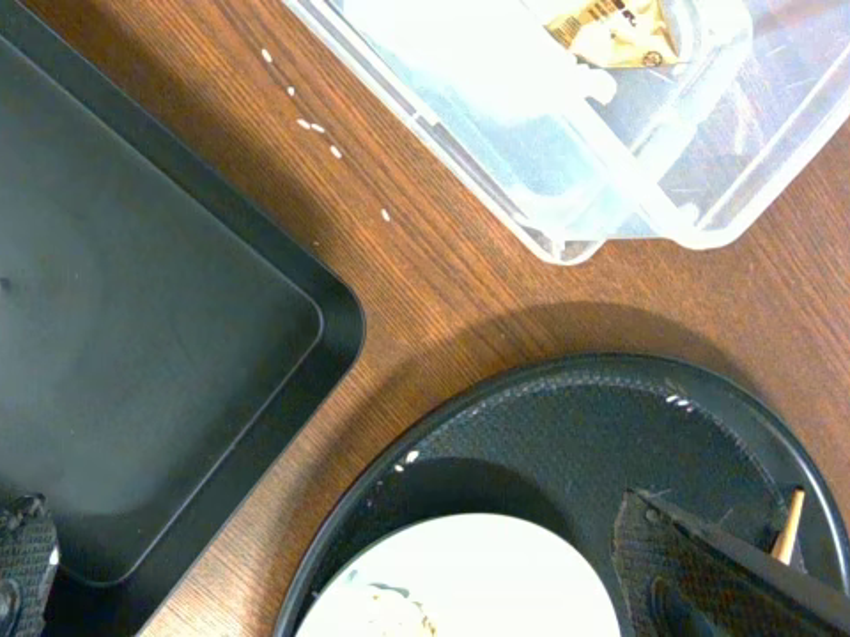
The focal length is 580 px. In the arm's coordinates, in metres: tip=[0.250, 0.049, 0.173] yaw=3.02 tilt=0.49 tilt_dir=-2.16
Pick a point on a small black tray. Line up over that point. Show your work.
Small black tray: at (64, 333)
Spot straight below the gripper: (246, 382)
Offset right in the image: about -0.079 m
Offset up in the image: about 0.024 m
Image right, in the arm's axes = (cos(yaw), sin(yaw)) = (cos(3.02), sin(3.02)) = (-0.993, 0.121)
Image up, in the arm's axes = (-sin(yaw), cos(yaw)) = (-0.121, -0.993)
Move = offset right * image right + offset up * image up = -0.079 * (-0.993, 0.121) + 0.024 * (-0.121, -0.993) = (0.076, -0.033) m
Target = tip + move = (0.250, 0.049) + (0.076, -0.033) = (0.326, 0.016) m
Length of the move = sqrt(0.076^2 + (-0.033)^2) = 0.083 m
Lined up already (within 0.02 m)? 0.083 >= 0.02, so no
